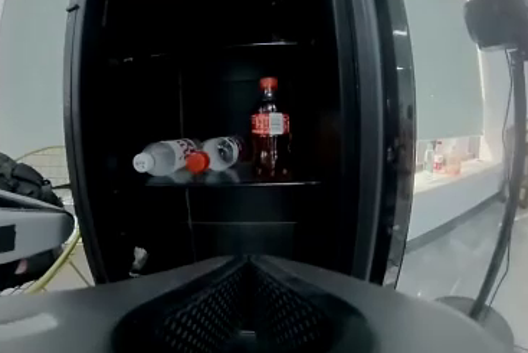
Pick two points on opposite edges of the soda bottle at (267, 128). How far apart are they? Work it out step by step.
Actual span ≈ 6.0 cm
Opposite edges: (252, 128), (289, 128)
Span in pixels = 289 − 252 = 37 px
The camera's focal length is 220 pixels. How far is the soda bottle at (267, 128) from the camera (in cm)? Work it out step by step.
Distance from the camera = focal length × actual span / span in pixels = 220 × 6.0 / 37 = 35.7 cm
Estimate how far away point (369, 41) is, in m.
0.153
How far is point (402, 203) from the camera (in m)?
0.165
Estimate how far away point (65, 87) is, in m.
0.243
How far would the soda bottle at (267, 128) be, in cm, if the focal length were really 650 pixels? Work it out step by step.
Distance from the camera = focal length × actual span / span in pixels = 650 × 6.0 / 37 = 105.4 cm
